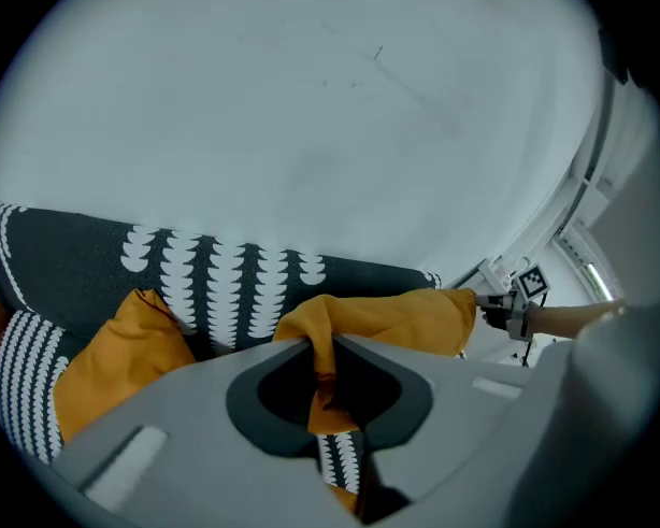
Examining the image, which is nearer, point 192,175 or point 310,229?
point 192,175

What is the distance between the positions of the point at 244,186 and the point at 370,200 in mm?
183

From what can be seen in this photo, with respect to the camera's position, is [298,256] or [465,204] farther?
[465,204]

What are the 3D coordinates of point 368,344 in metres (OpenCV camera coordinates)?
(0.023, 0.049, 0.091)

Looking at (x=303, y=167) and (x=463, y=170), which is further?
(x=463, y=170)

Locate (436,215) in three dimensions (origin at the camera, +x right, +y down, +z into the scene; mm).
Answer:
(234, -105, 309)

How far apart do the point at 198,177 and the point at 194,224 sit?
0.068 metres

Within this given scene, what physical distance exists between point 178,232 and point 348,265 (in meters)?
0.278

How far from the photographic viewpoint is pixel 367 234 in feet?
0.964

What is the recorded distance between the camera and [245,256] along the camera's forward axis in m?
0.208

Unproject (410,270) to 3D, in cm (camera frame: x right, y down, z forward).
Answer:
(21.9, 1.9, 41.7)

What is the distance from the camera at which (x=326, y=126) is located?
0.150m

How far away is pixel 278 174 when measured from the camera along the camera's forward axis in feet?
0.584

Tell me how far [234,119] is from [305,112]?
0.076 metres

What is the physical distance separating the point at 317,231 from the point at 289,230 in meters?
0.045

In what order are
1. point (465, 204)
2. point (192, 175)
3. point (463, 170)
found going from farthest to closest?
point (465, 204)
point (463, 170)
point (192, 175)

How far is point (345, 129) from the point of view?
6.19 inches

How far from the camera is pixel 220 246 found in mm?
195

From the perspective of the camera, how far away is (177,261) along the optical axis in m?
0.162

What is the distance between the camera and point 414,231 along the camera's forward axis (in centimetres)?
32.6

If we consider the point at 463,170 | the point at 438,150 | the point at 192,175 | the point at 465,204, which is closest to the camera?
the point at 192,175

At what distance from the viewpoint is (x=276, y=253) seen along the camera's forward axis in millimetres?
234

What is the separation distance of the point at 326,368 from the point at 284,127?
0.227 m
